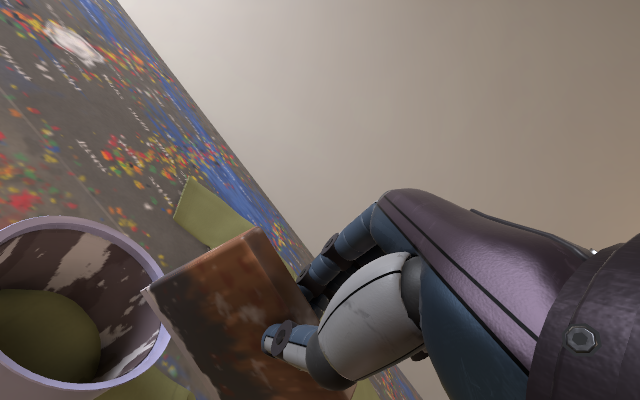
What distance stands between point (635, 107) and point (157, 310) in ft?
4.665

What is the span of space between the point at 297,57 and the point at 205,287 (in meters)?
0.998

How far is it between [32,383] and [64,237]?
11.1 centimetres

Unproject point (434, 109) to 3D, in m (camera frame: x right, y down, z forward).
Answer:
(0.382, -0.302, 1.015)

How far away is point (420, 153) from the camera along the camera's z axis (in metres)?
1.045

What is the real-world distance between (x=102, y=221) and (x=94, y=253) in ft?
0.430

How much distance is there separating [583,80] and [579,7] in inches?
8.59

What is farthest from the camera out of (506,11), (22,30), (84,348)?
(506,11)

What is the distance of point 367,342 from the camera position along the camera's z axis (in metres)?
0.077

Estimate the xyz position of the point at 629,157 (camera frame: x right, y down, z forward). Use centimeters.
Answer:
(103.1, -14.2, 101.3)

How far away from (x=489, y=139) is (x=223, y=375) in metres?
1.099

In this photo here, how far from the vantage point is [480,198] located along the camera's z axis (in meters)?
1.064

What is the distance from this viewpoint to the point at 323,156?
1.064 m

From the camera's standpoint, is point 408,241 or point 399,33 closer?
point 408,241

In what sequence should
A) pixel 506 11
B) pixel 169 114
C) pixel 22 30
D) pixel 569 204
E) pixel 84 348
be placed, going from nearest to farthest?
pixel 84 348, pixel 22 30, pixel 169 114, pixel 506 11, pixel 569 204

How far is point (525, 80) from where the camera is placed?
984 millimetres

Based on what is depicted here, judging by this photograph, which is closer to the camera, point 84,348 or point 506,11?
point 84,348

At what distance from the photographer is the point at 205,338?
170 millimetres

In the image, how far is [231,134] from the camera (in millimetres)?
1065

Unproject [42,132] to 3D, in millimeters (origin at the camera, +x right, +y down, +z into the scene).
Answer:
(-335, -82, 367)

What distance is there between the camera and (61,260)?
246mm

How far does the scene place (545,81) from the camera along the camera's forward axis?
982 mm

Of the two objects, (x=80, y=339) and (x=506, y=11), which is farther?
(x=506, y=11)
